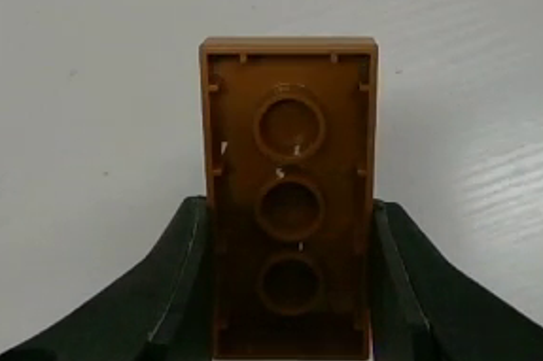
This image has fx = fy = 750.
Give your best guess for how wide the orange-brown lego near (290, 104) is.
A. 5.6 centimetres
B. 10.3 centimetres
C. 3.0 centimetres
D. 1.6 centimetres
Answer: C.
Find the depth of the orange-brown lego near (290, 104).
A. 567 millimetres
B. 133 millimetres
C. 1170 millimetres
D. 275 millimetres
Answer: B.
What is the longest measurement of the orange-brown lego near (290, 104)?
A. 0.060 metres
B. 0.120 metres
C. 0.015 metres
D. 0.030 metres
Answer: A.
